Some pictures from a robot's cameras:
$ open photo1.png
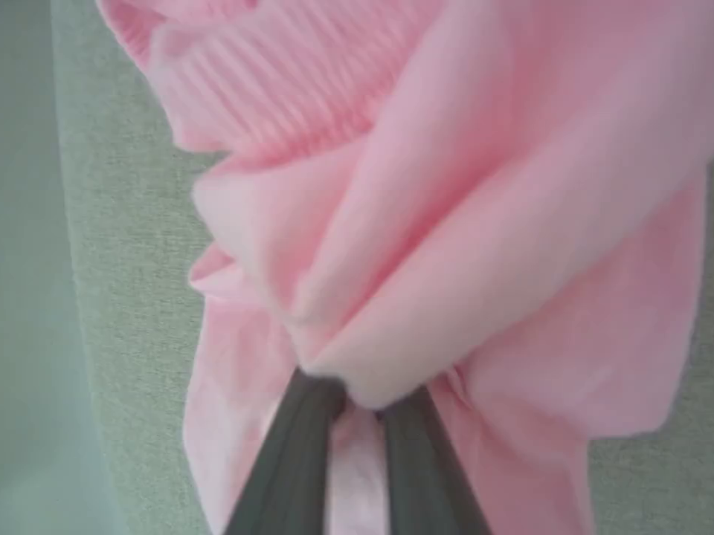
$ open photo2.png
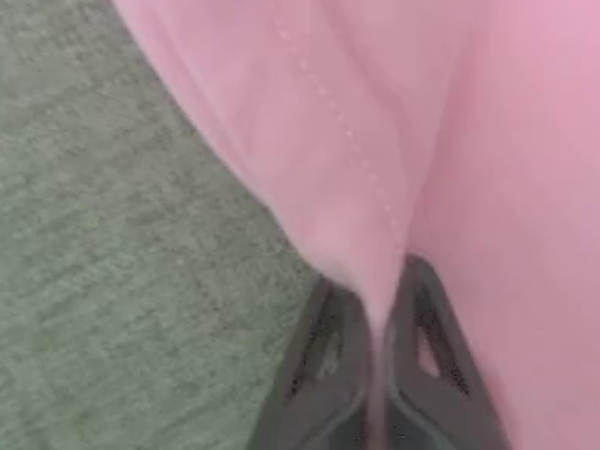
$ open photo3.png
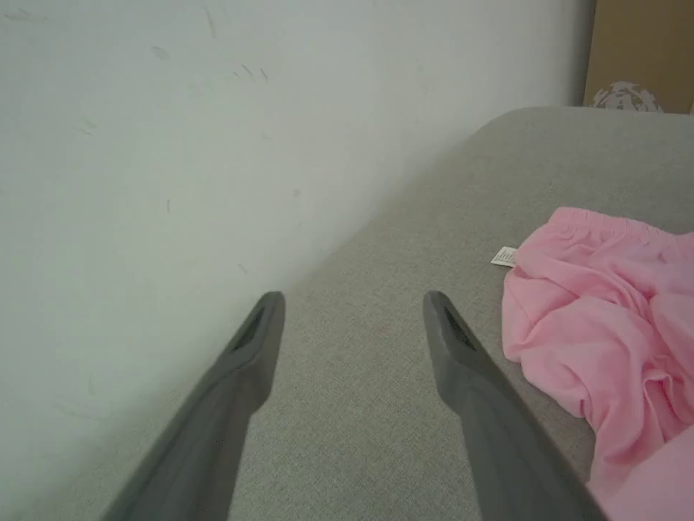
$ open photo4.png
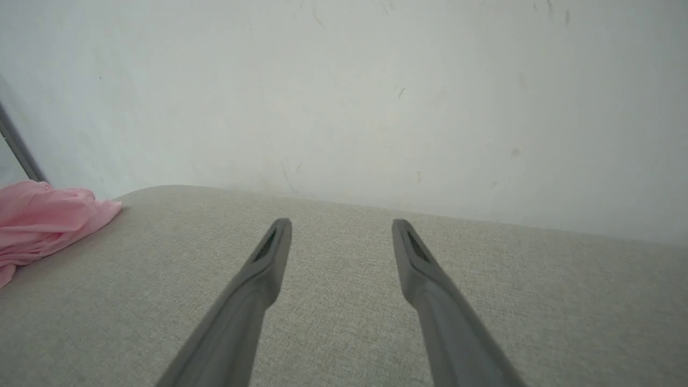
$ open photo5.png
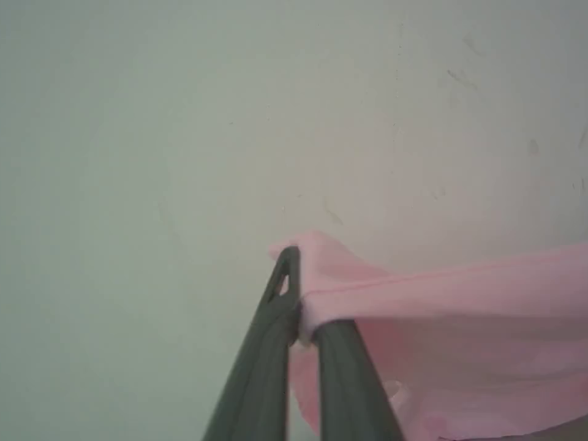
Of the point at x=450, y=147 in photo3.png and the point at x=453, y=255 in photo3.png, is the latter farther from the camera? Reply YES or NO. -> NO
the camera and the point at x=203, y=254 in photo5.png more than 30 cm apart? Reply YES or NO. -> NO
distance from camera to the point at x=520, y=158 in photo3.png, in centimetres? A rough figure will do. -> Approximately 50 cm
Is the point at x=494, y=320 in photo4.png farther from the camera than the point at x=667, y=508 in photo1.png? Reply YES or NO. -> YES
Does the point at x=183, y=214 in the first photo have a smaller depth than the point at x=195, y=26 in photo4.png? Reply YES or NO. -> YES
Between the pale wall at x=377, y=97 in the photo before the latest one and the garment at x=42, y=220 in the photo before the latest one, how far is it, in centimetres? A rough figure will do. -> Approximately 42 cm
